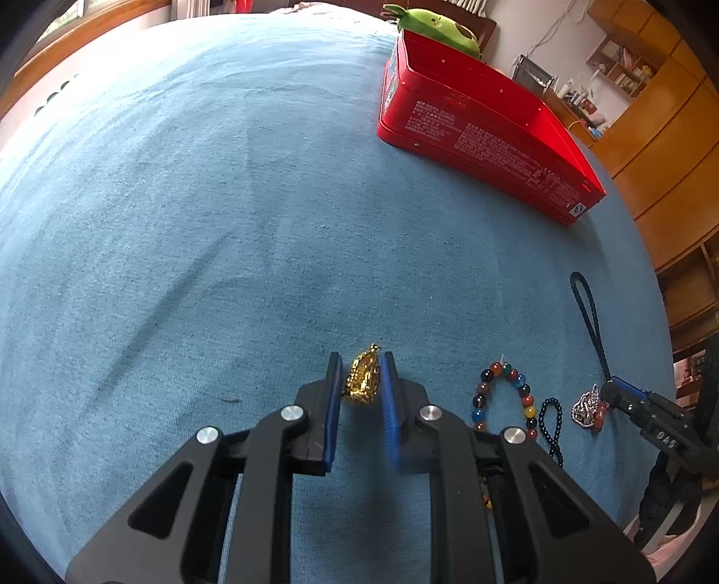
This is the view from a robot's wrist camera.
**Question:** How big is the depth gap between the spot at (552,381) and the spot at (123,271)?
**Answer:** In this image, the spot at (552,381) is behind the spot at (123,271) by roughly 5.4 centimeters.

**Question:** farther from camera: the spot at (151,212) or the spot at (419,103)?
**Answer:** Of the pair the spot at (151,212) and the spot at (419,103), the one farther out is the spot at (419,103).

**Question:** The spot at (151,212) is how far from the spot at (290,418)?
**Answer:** The vector from the spot at (290,418) to the spot at (151,212) has a length of 14.1 centimeters.

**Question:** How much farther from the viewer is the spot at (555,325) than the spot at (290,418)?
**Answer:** The depth offset of the spot at (555,325) relative to the spot at (290,418) is 10.7 centimeters.

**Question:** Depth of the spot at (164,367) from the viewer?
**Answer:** From the lens, the spot at (164,367) is about 10.1 centimeters away.

